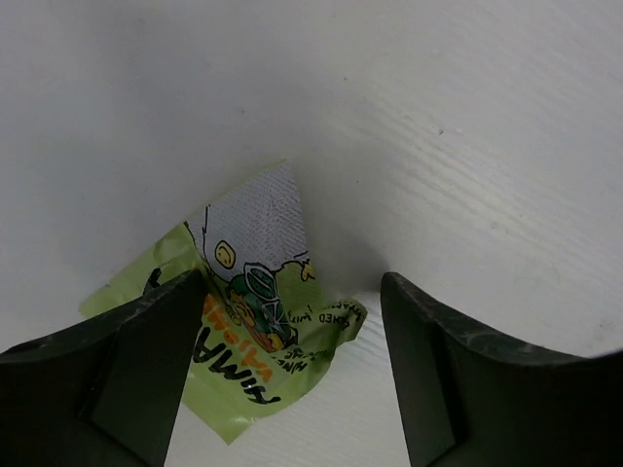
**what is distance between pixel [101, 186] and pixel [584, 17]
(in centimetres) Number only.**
18

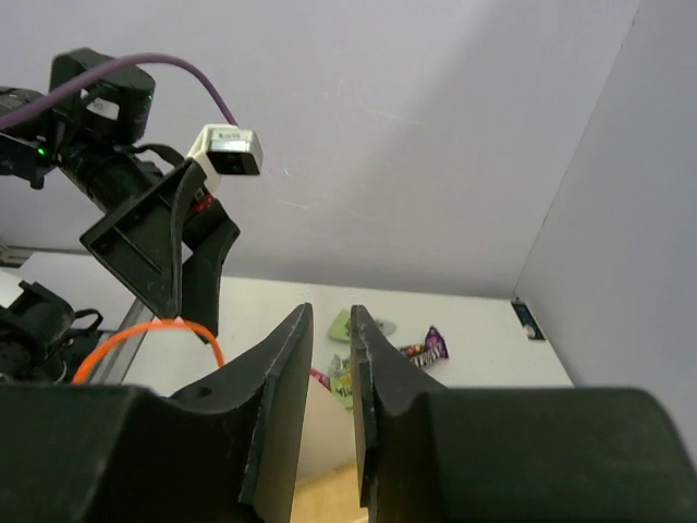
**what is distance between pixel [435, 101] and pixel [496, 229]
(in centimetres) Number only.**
28

